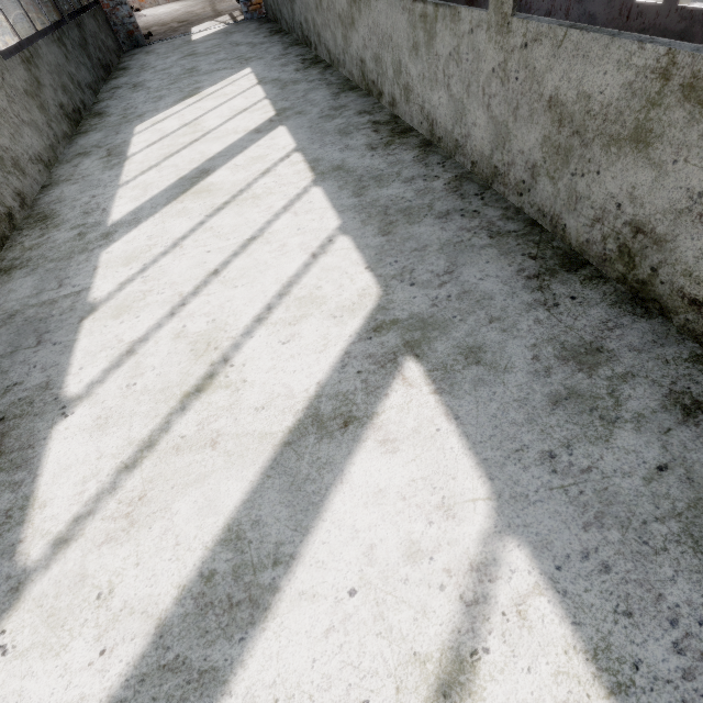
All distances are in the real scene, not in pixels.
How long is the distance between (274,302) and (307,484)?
99 cm

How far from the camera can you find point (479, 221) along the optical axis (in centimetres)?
204

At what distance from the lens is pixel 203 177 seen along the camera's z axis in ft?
9.87

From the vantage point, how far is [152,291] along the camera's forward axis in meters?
2.08

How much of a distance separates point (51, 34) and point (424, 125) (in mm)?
5606

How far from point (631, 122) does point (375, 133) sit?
7.22ft

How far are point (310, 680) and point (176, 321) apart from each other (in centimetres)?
163

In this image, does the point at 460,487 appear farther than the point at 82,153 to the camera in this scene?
No

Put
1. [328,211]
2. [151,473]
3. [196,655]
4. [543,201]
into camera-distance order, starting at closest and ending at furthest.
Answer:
[196,655], [151,473], [543,201], [328,211]

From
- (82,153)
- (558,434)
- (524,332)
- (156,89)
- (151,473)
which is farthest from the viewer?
(156,89)

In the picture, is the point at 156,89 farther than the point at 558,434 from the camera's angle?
Yes

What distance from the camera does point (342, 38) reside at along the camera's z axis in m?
3.99

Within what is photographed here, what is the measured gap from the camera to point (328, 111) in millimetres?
3588

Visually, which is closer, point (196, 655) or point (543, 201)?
point (196, 655)

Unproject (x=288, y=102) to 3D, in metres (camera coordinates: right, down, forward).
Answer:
(-0.71, -2.81, 3.96)

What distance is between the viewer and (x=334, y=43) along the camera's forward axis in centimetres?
430

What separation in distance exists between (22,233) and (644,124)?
4036mm

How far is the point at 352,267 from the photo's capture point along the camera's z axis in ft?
6.39

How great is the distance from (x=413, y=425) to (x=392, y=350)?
37 cm

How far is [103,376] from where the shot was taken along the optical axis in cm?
170

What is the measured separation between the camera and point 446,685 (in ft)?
2.84

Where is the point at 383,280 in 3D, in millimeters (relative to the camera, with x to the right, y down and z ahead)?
(170, -371, 1841)

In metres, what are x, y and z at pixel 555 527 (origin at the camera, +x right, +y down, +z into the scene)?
(0.60, 0.52, 1.04)
